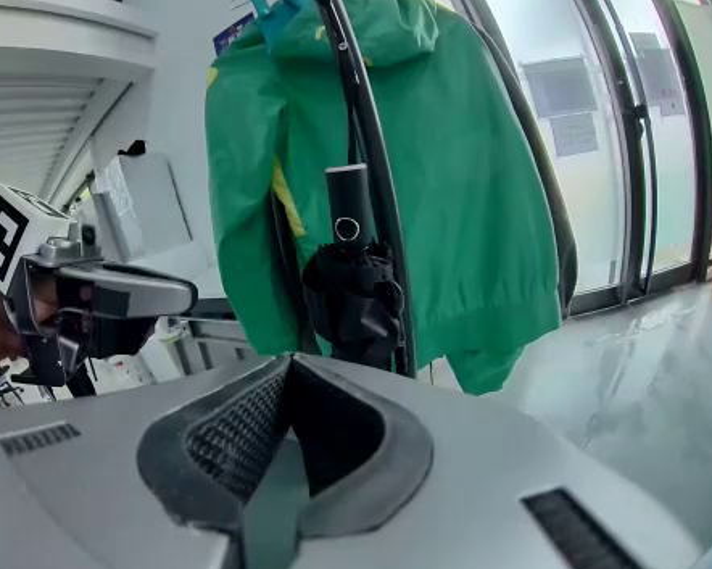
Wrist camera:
The real-world distance between the surface at (271, 128) and the surface at (522, 237) is approximately three hundred eighty millimetres.
Of the two, the surface at (437, 142) and the surface at (271, 128), the farther is the surface at (437, 142).
In this photo, of the surface at (418, 249) and the surface at (206, 197), the one closer to the camera is the surface at (418, 249).
